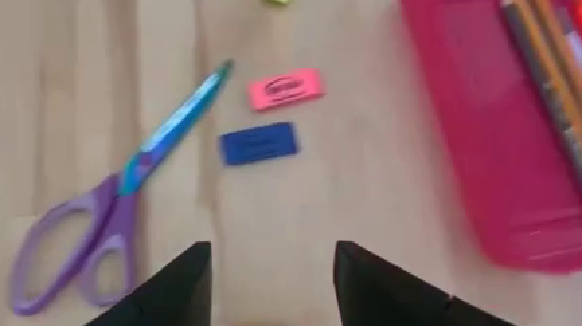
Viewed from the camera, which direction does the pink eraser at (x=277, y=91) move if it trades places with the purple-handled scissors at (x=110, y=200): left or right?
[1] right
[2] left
2
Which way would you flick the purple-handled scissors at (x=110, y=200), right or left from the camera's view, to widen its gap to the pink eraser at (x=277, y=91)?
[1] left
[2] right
1
